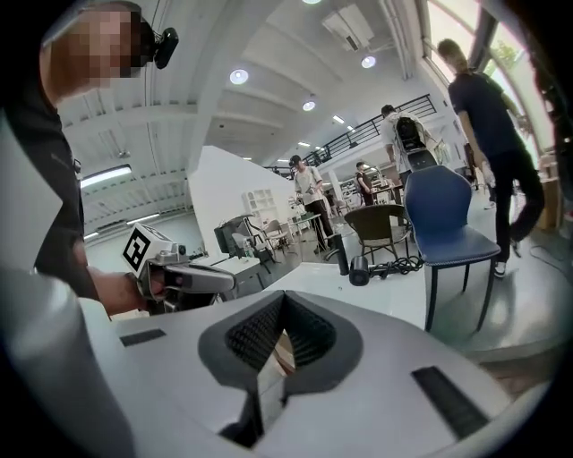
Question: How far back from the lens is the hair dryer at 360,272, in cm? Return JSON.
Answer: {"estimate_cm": 41.3}

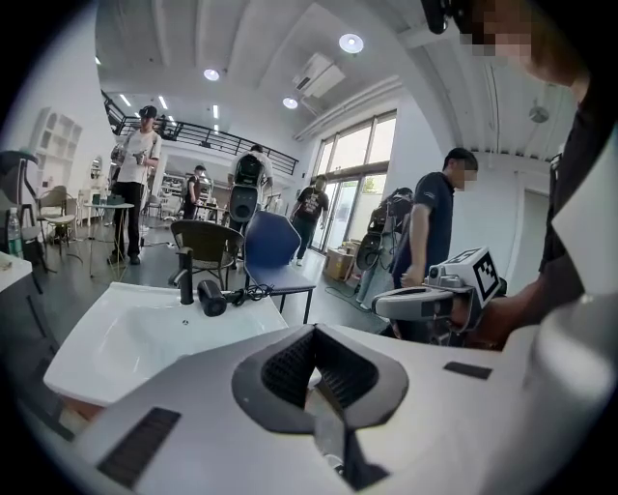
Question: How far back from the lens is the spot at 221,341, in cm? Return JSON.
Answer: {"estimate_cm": 30.5}

